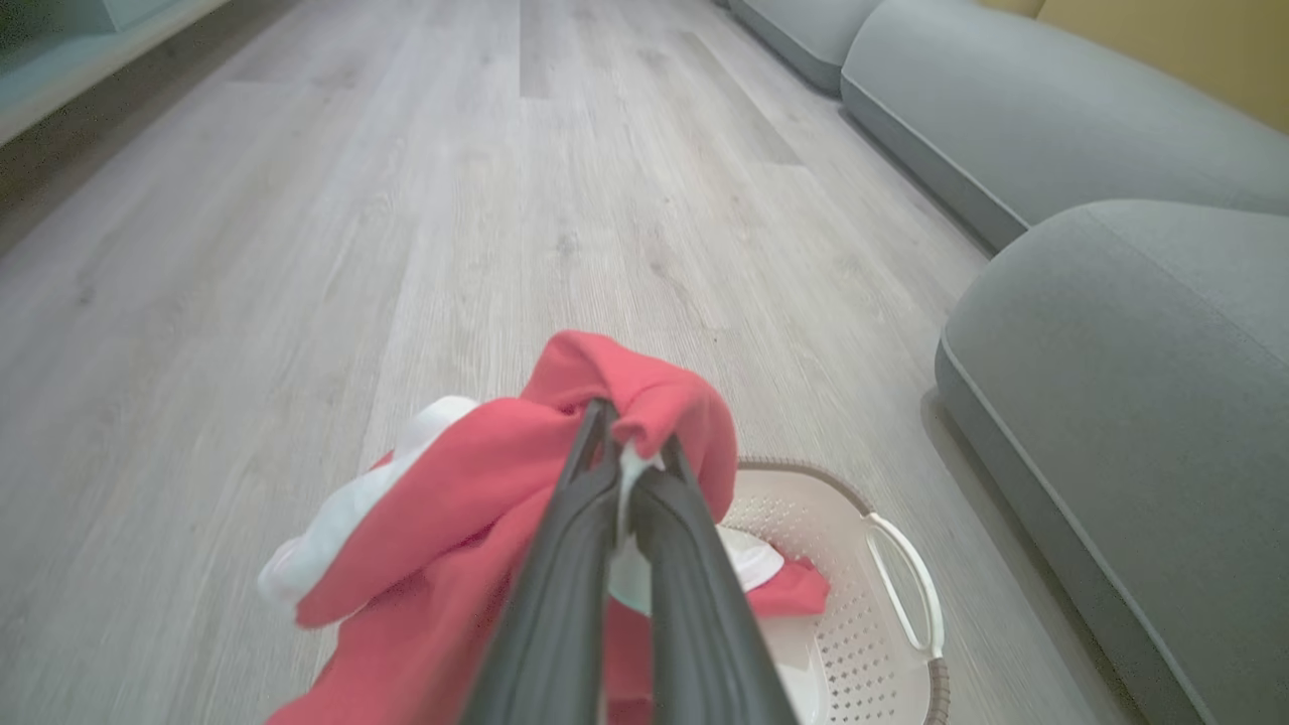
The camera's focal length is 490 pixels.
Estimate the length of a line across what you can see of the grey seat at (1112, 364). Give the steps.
Physical span ≈ 47.8 cm
Opposite edges: (1112, 201), (1112, 661)
Apparent span = 661 − 201 = 460 px
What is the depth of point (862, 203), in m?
1.202
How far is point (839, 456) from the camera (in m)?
0.662
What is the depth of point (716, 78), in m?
1.757
